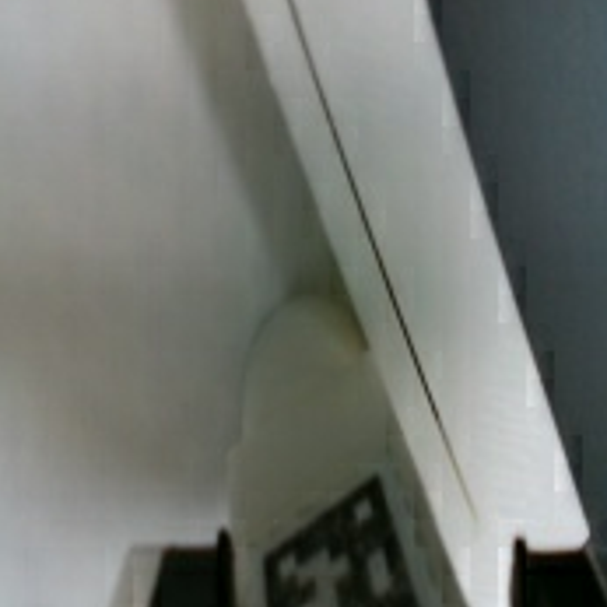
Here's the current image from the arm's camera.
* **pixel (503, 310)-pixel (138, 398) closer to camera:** pixel (503, 310)
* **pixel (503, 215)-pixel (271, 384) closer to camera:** pixel (271, 384)
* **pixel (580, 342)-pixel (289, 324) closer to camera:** pixel (289, 324)
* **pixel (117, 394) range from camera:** 13 cm
